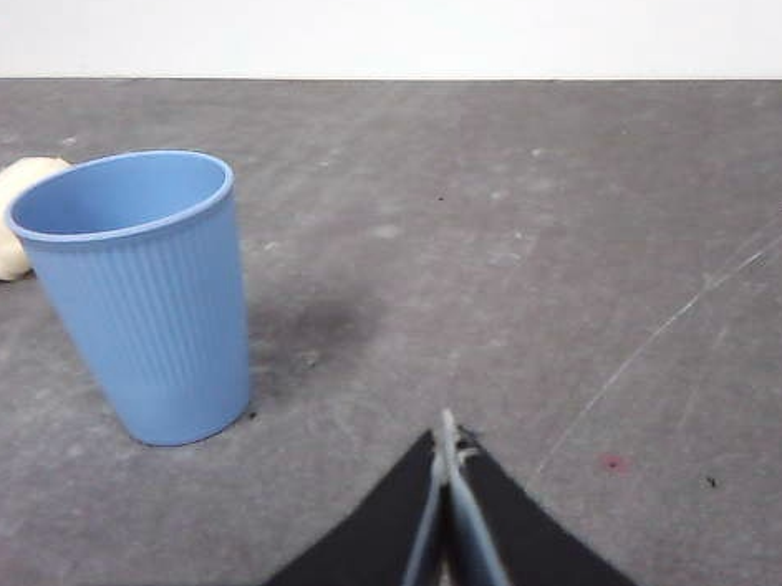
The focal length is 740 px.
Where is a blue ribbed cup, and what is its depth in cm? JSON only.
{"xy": [130, 239], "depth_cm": 25.4}
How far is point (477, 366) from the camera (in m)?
0.353
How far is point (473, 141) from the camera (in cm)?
60.4
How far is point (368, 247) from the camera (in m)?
0.462
